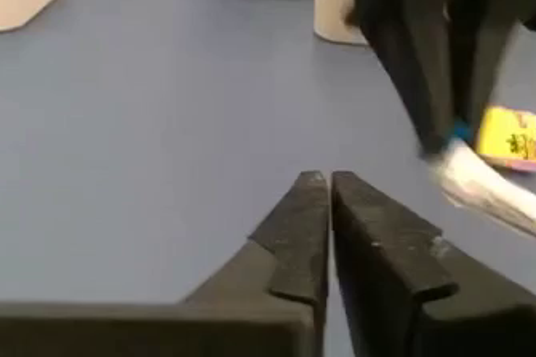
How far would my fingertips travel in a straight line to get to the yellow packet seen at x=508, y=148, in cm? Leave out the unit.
26.4

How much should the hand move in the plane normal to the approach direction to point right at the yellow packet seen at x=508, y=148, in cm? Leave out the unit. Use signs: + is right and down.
(13.7, 7.9)

